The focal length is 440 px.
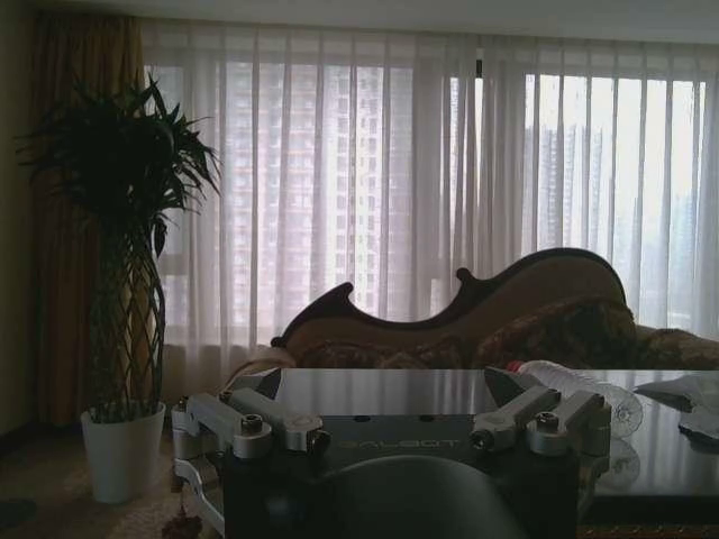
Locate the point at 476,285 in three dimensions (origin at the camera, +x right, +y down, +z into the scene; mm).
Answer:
(555, 57, 2107)

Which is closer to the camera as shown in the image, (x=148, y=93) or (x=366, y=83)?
(x=148, y=93)

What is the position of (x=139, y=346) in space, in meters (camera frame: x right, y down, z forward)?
(-1.101, 0.364, 2.202)

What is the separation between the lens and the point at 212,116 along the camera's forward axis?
257.9 cm

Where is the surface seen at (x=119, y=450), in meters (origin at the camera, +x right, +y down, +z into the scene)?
(-0.965, 0.712, 1.763)

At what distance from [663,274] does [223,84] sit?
2932 mm

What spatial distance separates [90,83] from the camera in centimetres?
233.2

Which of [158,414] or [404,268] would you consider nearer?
[158,414]

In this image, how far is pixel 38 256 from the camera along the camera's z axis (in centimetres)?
238.7

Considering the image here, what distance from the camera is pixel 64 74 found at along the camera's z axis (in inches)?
92.17

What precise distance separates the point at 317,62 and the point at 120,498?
242.1 centimetres

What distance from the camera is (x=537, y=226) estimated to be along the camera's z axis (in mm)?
2732

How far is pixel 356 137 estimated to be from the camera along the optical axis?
8.613 ft

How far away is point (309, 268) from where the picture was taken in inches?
103.66

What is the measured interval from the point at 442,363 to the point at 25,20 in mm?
2697

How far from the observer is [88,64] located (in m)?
2.354

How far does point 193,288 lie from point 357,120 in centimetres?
138.9

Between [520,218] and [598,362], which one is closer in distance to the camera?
[598,362]

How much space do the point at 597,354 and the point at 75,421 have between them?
2.657 meters

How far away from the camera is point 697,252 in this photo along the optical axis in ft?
9.176

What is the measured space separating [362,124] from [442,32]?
665mm
